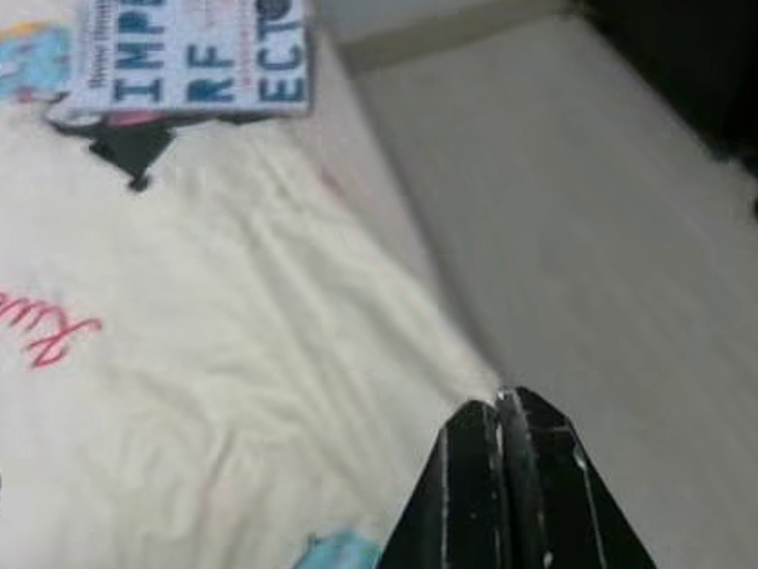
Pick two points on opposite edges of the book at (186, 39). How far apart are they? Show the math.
Real span: about 19.9 cm
Endpoints: (73, 39), (306, 39)
Span in the image = 306 - 73 = 233 px
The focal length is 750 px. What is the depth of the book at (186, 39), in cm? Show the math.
Distance from the camera = focal length * real span / span in the image = 750 * 19.9 / 233 = 64.1 cm
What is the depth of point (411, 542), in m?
0.08
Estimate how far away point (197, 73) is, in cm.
64.5
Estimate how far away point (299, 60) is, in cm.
66.3
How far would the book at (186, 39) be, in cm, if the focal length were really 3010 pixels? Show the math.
Distance from the camera = focal length * real span / span in the image = 3010 * 19.9 / 233 = 257.1 cm
